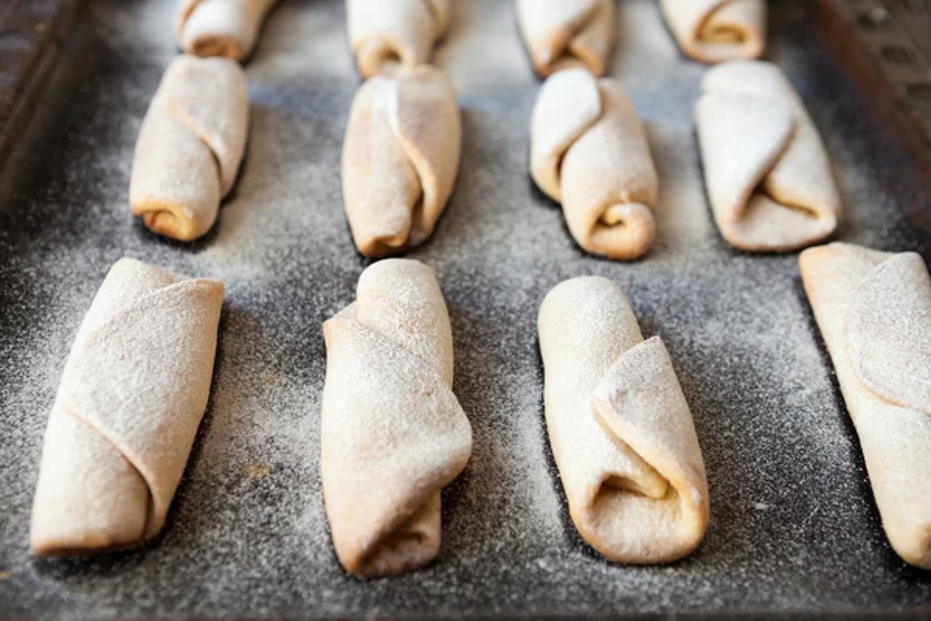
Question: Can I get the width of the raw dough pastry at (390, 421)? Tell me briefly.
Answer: Looks like 0.040 metres.

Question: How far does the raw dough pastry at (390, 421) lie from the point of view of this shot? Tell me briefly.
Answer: 0.351 metres, roughly.

